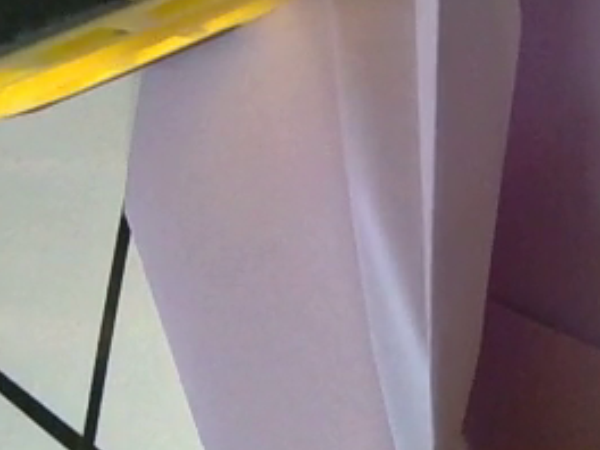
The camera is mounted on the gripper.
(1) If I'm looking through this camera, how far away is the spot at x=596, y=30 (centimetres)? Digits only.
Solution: 9
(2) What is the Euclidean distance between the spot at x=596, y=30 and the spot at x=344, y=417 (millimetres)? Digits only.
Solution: 56
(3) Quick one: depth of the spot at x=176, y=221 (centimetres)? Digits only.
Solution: 14
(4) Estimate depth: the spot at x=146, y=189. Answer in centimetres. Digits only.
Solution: 15
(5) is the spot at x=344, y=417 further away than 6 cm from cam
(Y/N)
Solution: Y
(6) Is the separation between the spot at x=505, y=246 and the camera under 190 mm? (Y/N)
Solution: Y
